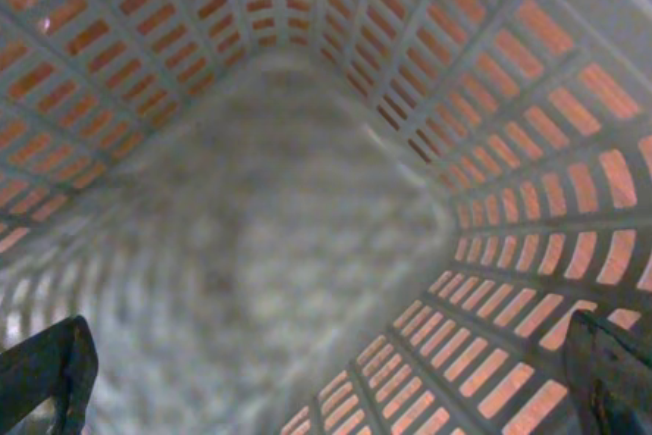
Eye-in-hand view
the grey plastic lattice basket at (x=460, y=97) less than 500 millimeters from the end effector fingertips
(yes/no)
Yes.

